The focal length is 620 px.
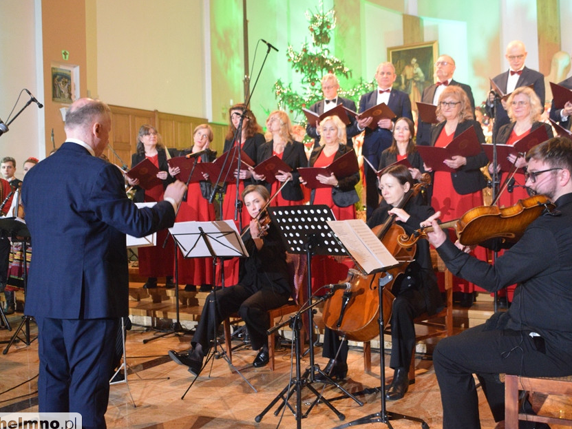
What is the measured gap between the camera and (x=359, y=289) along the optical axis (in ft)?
12.5

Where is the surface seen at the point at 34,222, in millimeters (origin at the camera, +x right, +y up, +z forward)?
(-1122, -33, 2763)

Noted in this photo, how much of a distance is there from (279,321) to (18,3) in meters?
8.04

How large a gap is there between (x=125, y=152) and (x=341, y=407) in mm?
9384

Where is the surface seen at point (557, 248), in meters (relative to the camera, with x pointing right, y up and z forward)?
(1.15, -0.14, 2.59)

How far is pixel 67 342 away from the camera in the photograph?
2700 mm

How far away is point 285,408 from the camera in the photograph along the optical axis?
384 centimetres

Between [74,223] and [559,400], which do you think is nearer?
[74,223]

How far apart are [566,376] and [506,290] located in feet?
6.76

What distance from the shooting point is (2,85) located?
9.98 metres

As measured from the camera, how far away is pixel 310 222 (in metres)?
3.40

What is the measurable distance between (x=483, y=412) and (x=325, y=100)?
4163 millimetres

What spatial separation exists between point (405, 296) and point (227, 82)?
1085 centimetres

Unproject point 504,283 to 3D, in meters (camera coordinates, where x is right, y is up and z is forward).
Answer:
(0.94, -0.30, 2.65)

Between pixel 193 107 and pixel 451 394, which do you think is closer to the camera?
pixel 451 394

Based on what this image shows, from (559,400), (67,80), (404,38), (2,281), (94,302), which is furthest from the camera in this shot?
(404,38)

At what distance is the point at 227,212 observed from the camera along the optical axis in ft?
20.5

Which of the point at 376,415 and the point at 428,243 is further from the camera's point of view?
the point at 428,243

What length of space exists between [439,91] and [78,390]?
5.13m

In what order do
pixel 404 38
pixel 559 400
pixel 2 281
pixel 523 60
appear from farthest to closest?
pixel 404 38
pixel 2 281
pixel 523 60
pixel 559 400

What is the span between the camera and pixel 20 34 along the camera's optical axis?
1021 centimetres

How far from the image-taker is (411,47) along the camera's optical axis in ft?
40.8

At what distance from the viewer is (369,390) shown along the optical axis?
409 centimetres
